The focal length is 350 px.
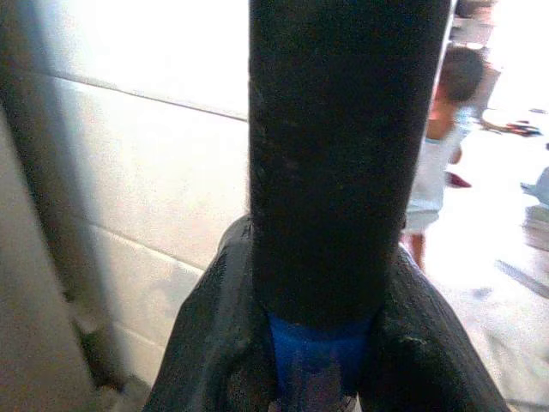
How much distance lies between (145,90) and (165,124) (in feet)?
0.134

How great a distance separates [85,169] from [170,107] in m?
0.192

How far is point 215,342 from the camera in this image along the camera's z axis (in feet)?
0.178

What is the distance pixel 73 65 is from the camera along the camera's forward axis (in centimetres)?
39.4

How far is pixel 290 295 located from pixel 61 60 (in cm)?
46.2

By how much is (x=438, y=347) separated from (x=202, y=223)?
368mm

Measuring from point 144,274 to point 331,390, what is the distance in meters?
0.495

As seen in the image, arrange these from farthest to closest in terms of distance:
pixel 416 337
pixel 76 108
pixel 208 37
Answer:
pixel 76 108 > pixel 208 37 > pixel 416 337

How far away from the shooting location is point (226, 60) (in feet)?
1.010

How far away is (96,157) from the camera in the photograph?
443 mm

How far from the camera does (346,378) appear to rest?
6.4 centimetres

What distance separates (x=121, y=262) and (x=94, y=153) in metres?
0.176

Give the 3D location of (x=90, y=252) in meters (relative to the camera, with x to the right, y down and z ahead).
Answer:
(-0.298, 0.082, 0.549)

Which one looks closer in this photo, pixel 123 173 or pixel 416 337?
pixel 416 337

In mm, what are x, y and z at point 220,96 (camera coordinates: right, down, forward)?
(-53, -100, 326)

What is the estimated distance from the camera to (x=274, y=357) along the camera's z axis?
61 millimetres

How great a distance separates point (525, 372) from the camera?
87.3cm

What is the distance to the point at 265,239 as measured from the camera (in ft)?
0.192

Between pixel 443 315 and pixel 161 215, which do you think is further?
pixel 161 215

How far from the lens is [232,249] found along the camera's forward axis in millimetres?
69

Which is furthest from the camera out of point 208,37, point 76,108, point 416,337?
point 76,108

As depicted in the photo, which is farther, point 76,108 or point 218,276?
point 76,108

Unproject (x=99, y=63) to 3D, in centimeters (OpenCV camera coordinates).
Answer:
(-19.5, -15.2, 37.5)
